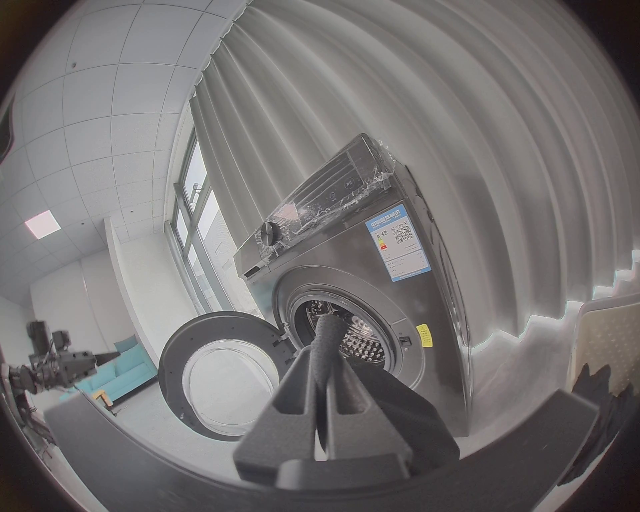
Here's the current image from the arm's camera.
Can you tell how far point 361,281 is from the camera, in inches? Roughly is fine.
It's 12in away.

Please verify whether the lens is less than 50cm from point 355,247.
Yes.

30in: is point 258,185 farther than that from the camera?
Yes.

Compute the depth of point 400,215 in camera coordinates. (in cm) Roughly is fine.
Roughly 24cm from the viewpoint.

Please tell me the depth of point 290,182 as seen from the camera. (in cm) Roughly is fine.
It's about 87cm away.

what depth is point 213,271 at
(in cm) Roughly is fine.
The depth is 242cm.

